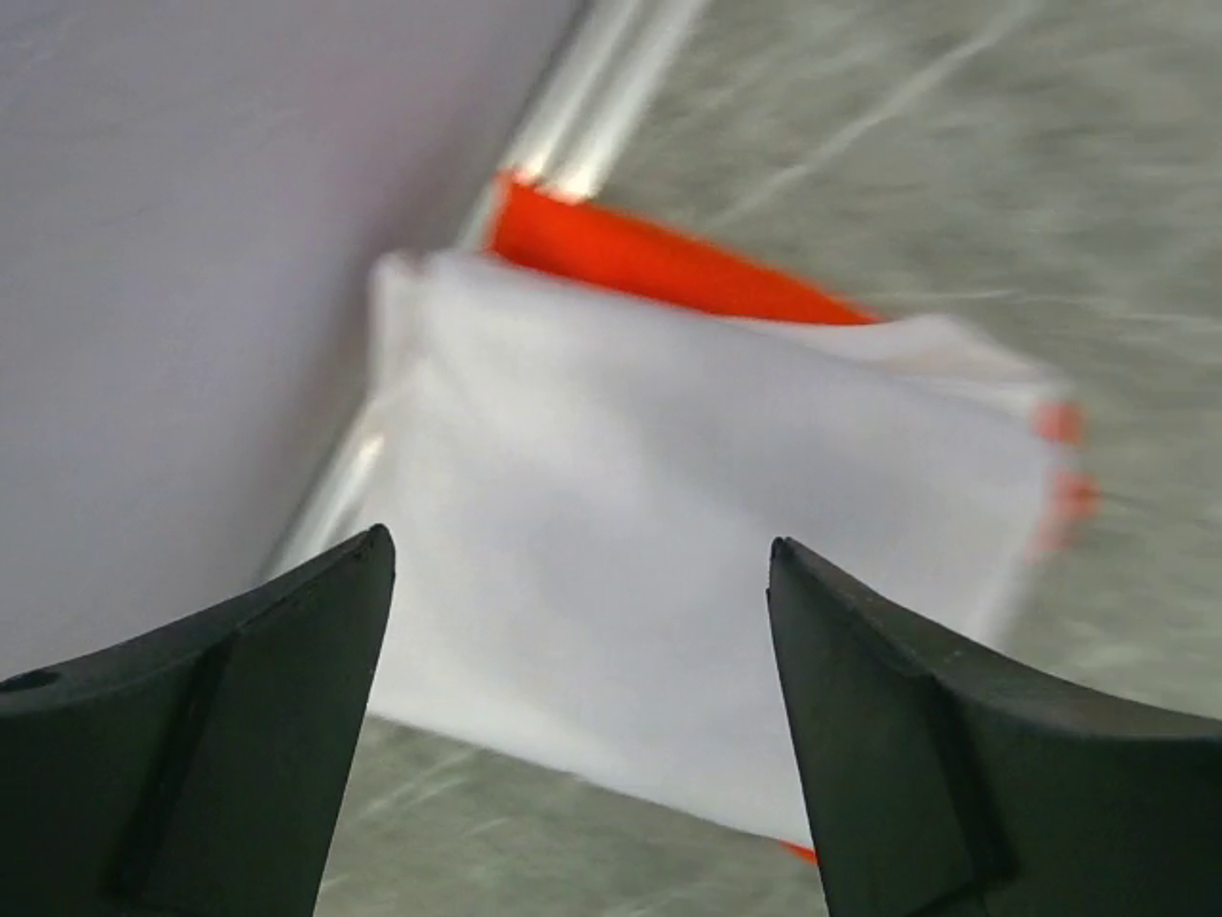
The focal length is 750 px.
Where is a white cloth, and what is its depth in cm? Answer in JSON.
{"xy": [600, 457], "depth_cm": 25.9}
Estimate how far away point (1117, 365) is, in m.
0.28
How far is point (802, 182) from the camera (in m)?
0.29
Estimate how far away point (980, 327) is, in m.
0.29
